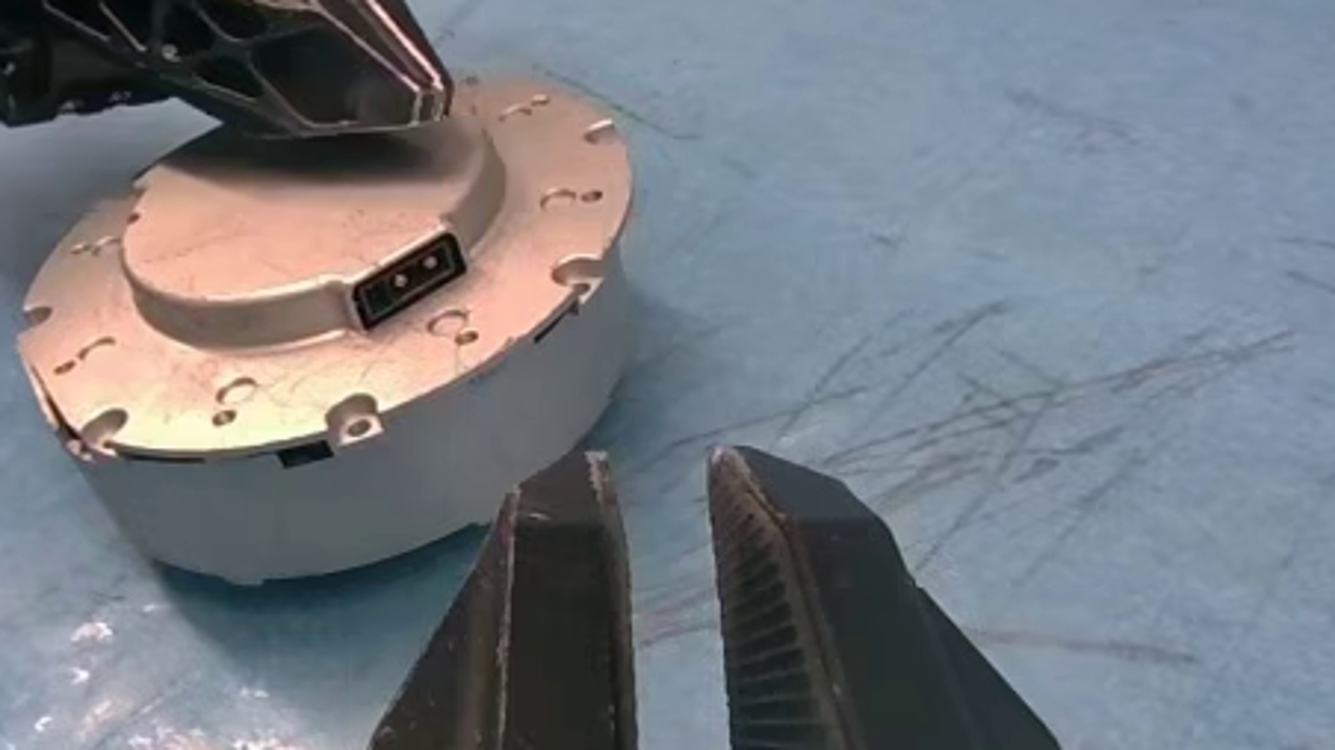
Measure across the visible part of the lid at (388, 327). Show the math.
Real span ≈ 8.5 cm
Edge pixels: (38, 400), (622, 279)
Span in the image = √((622 − 38)² + (400 − 279)²) = 596 px
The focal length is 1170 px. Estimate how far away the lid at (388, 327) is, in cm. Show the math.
Distance from the camera = focal length × real span ÷ span in the image = 1170 × 8.5 ÷ 596 = 16.7 cm
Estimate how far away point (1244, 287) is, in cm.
18.3
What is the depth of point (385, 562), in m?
0.174
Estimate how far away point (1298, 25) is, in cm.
23.2
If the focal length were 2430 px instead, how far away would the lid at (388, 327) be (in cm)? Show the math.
Distance from the camera = focal length × real span ÷ span in the image = 2430 × 8.5 ÷ 596 = 34.7 cm
